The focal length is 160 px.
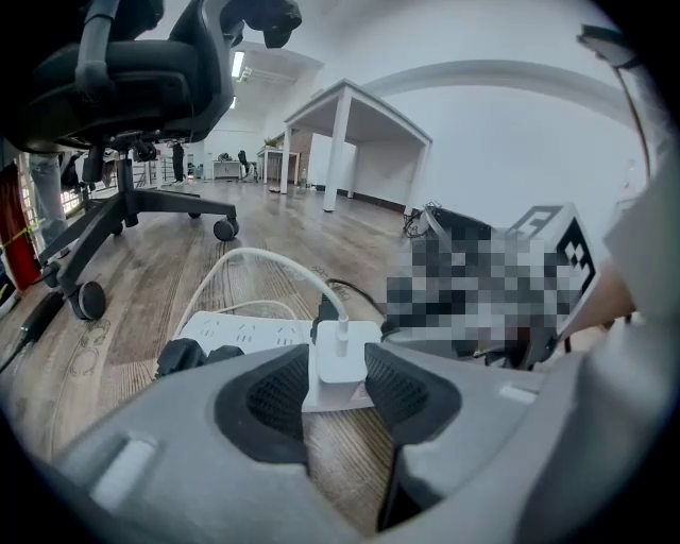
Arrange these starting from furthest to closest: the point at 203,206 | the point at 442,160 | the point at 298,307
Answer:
1. the point at 442,160
2. the point at 203,206
3. the point at 298,307

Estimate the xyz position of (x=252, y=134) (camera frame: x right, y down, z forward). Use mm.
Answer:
(-2964, -4561, 4086)

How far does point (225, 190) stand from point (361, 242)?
6.027 ft

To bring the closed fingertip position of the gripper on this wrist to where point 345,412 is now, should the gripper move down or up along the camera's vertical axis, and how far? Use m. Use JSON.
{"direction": "down", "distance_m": 0.079}

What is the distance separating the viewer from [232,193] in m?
1.238

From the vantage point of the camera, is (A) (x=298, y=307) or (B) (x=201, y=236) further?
(B) (x=201, y=236)

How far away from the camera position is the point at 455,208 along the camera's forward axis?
1.112 metres

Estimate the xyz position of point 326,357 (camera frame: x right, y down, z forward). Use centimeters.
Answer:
(-1.0, 6.4, 10.7)

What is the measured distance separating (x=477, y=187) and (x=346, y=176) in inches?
62.66

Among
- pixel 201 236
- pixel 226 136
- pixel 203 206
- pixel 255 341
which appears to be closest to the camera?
pixel 255 341

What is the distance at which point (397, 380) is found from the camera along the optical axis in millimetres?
75

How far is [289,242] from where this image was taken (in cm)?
43.4

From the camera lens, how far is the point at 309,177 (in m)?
2.481

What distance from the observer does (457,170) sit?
3.316ft

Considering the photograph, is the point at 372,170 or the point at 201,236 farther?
the point at 372,170

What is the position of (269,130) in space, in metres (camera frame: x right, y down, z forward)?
(-2.192, -4.319, 3.829)

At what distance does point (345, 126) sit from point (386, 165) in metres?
1.001

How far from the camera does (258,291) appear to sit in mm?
244

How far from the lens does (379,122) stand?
3.049ft

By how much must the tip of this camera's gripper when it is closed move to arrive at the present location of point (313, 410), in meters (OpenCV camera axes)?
(-0.031, 0.072, 0.003)

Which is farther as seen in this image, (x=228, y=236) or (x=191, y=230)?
(x=191, y=230)

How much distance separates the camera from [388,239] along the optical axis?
0.617 m

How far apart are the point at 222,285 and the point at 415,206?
160.8cm

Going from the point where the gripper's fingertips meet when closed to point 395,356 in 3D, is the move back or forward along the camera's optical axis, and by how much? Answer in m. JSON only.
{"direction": "back", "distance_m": 0.025}

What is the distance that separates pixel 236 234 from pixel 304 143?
350.9cm

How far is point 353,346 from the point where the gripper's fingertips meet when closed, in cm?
0.9

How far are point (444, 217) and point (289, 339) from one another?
694 mm
